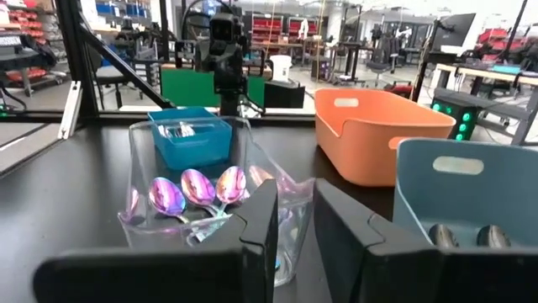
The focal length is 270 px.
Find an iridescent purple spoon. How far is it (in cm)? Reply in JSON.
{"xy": [230, 186], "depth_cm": 40.2}
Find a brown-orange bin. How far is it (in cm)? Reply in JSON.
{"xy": [368, 129], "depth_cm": 41.1}
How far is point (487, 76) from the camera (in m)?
2.593
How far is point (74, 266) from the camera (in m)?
0.034
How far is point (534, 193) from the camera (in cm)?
31.8
